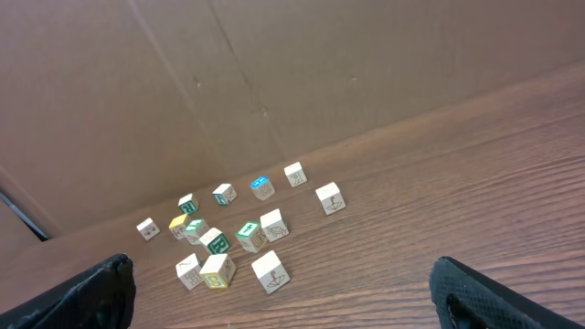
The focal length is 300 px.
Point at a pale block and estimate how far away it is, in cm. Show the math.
Pixel: (272, 277)
Opposite edges: (261, 257), (280, 287)
Size in pixels = √((280 − 261)² + (287 − 257)²) = 36 px
Physical size ≈ 3.9 cm
Distance = focal length × physical size ÷ size in pixels = 300 × 3.9 ÷ 36 = 32.5 cm
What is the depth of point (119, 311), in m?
0.087
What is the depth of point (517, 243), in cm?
26.6
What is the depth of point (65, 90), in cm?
65.6
